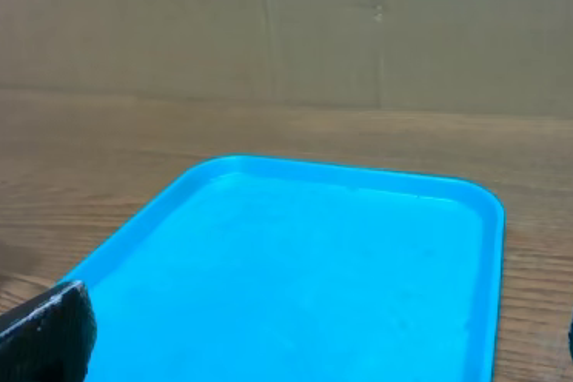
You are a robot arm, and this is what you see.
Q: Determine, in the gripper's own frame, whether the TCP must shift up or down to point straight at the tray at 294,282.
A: down
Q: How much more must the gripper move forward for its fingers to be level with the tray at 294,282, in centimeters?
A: 21.1
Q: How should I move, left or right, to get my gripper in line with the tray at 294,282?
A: left
